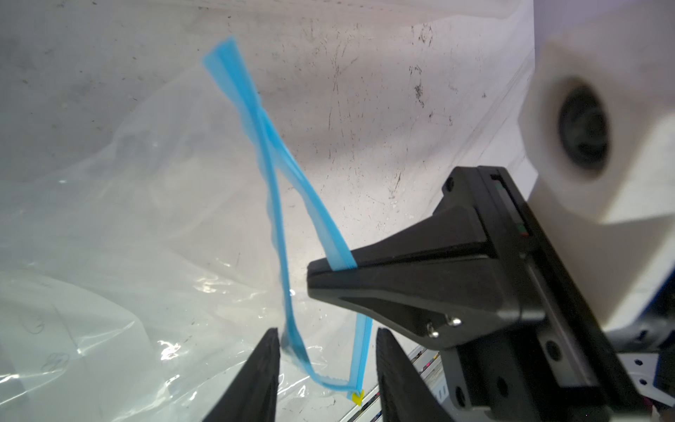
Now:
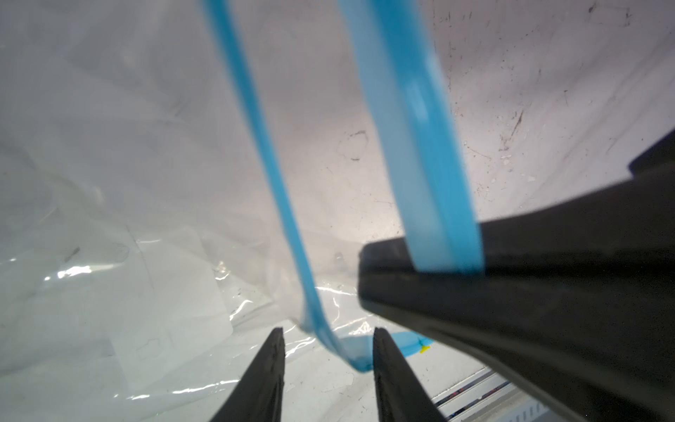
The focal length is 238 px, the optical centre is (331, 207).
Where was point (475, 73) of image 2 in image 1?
[368, 149]
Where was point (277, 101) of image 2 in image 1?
[232, 165]
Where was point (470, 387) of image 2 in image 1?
hidden
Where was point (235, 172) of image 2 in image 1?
[195, 218]
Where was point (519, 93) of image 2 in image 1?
[397, 162]
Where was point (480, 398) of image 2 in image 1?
hidden
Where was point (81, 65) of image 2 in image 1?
[66, 136]
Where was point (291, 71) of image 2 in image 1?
[243, 145]
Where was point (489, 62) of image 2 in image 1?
[376, 143]
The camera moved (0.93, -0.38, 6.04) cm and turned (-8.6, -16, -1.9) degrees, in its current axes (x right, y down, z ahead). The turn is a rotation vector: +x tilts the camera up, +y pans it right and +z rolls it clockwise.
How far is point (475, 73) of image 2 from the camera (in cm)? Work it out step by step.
Same point in image 1: (368, 149)
Lens distortion: small, but non-square pixels can throw off triangulation
Estimated depth ≈ 17.9 cm
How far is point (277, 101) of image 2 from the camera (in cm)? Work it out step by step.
Same point in image 1: (232, 165)
Lens distortion: small, but non-square pixels can throw off triangulation
Estimated depth ≈ 14.9 cm
